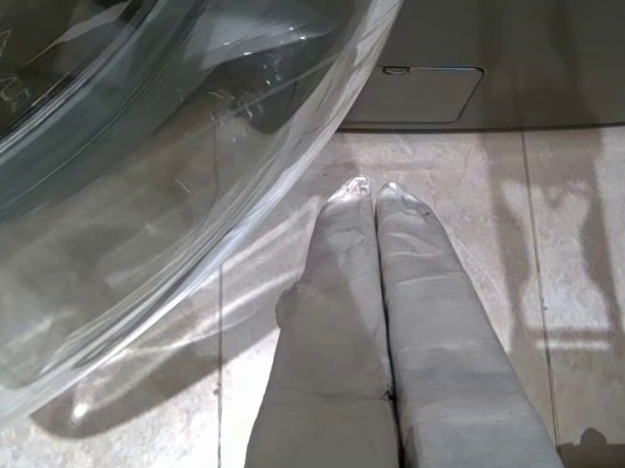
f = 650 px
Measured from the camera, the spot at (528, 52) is twenty-three inches away.
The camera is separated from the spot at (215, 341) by twenty-six inches.
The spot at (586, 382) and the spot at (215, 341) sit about fifteen inches from each other.
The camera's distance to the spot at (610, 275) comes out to twenty-seven inches.
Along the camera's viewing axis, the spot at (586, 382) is twenty-six inches out.
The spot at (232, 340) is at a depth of twenty-six inches.
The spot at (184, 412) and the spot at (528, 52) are nineteen inches apart.
